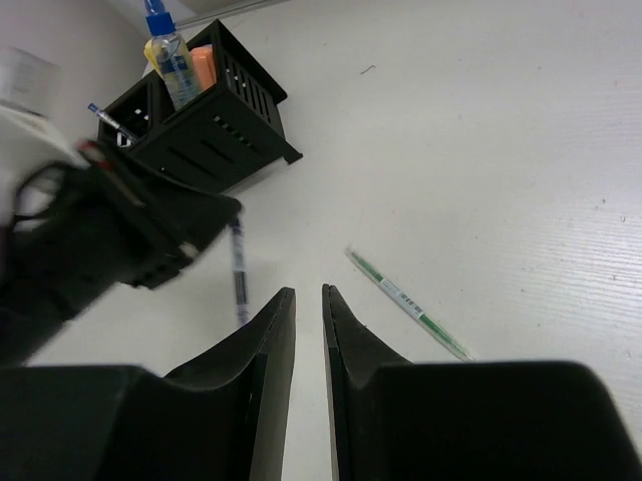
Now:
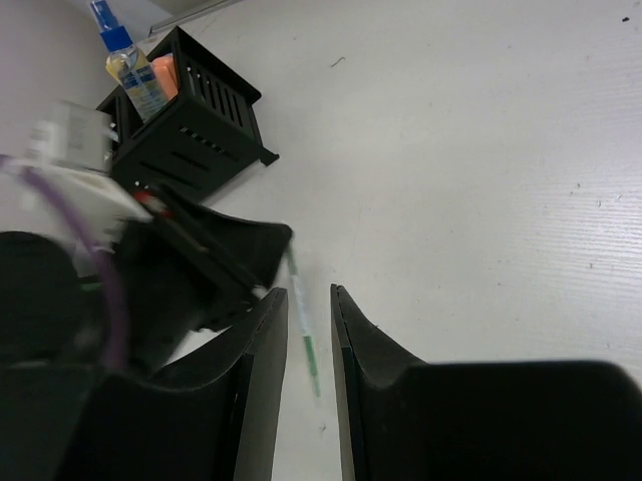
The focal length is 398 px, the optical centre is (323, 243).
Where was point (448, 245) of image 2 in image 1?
[472, 250]
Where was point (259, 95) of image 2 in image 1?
[285, 96]
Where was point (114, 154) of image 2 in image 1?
[142, 138]
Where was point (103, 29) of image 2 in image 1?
[149, 13]
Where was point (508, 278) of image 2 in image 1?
[530, 285]
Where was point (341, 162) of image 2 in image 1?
[366, 165]
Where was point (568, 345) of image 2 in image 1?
[589, 352]
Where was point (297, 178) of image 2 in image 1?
[320, 178]
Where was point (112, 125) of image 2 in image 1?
[139, 111]
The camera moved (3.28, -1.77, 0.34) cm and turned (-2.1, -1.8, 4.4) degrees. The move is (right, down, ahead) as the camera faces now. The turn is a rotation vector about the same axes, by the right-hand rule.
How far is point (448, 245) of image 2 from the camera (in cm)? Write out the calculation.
Match in image 1: (472, 250)
Lens distortion: small
With the camera's turn undone = (472, 250) rotated by (2.1, 1.8, -4.4) degrees = (486, 223)
Shift in x = 486 - 448 = 38 px
Pixels from centre = 486 - 323 = 163 px
Depth = (focal length * move right - pixels from centre * move ahead) / shift = (398 * 3.28 - 163 * 0.34) / 38 = (1305.44 - 55.42) / 38 = 1250.02 / 38 = 32.9 cm
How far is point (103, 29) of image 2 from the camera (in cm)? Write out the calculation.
Match in image 1: (149, 13)
Lens distortion: small
With the camera's turn undone = (149, 13) rotated by (2.1, 1.8, -4.4) degrees = (142, 10)
Shift in x = 142 - 103 = 39 px
Pixels from centre = 142 - 323 = -181 px
Depth = (focal length * move right - pixels from centre * move ahead) / shift = (398 * 3.28 - (-181) * 0.34) / 39 = (1305.44 - (-61.54)) / 39 = 1366.98 / 39 = 35.1 cm
